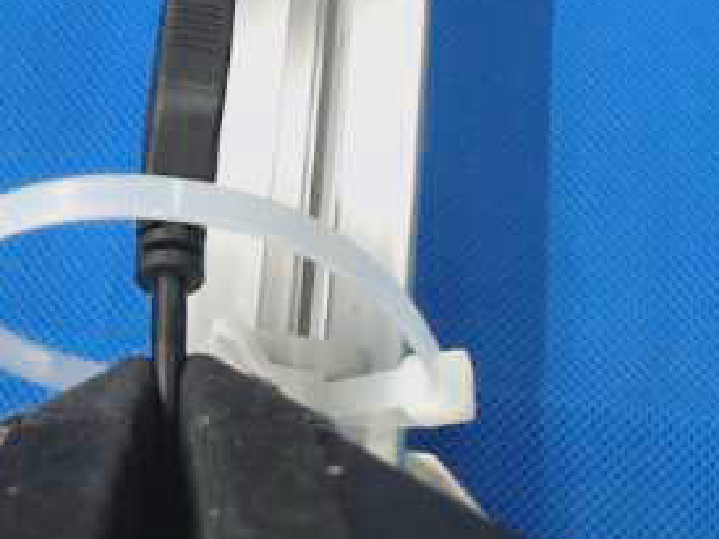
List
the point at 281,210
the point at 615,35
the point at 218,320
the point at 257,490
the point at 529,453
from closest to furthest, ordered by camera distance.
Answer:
the point at 257,490 → the point at 281,210 → the point at 218,320 → the point at 529,453 → the point at 615,35

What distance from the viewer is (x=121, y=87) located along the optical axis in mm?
256

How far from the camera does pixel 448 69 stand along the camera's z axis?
0.872 feet

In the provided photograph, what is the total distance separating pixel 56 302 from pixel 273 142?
0.135 feet

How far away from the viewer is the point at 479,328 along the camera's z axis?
0.804 ft

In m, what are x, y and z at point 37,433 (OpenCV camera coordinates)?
(-0.024, 0.012, 0.124)

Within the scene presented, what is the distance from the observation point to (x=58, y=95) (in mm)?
254

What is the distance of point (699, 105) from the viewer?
26.8cm

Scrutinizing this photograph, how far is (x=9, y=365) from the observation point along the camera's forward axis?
184 mm

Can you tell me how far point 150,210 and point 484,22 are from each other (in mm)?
118

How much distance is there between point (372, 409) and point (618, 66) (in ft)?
0.309

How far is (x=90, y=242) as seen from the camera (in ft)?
0.799

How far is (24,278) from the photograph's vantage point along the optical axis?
9.42 inches

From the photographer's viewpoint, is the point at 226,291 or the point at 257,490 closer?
the point at 257,490

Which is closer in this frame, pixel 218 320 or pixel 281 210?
pixel 281 210

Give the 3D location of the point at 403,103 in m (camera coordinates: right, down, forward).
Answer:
(0.006, -0.022, 0.228)

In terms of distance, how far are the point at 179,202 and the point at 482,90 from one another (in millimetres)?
108

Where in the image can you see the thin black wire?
(186,58)
